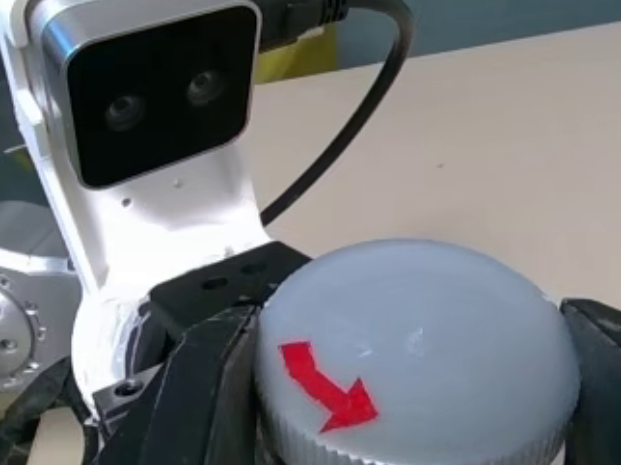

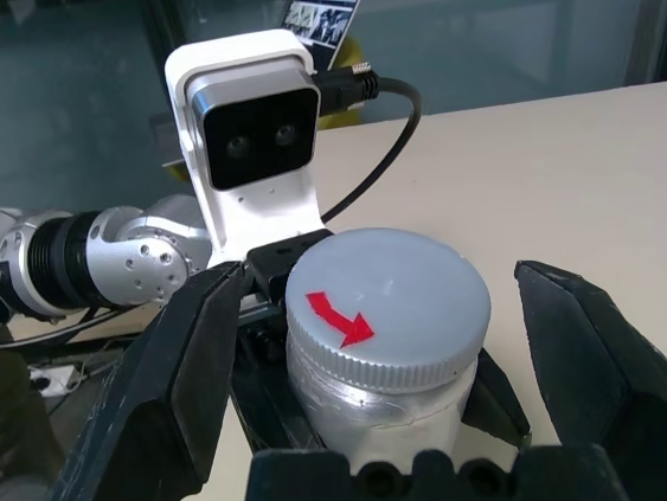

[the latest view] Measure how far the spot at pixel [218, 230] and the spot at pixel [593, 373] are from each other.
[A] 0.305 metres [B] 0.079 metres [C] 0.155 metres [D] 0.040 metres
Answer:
C
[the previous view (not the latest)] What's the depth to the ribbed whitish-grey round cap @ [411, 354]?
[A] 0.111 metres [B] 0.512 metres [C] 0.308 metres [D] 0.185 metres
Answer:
A
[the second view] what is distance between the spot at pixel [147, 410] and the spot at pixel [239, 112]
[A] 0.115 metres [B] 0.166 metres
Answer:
A
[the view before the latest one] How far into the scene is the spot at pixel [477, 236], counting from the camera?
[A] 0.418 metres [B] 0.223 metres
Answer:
A
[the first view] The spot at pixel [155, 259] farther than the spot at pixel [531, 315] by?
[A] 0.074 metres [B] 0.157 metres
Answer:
A
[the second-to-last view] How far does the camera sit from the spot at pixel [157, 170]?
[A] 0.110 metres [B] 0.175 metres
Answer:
B
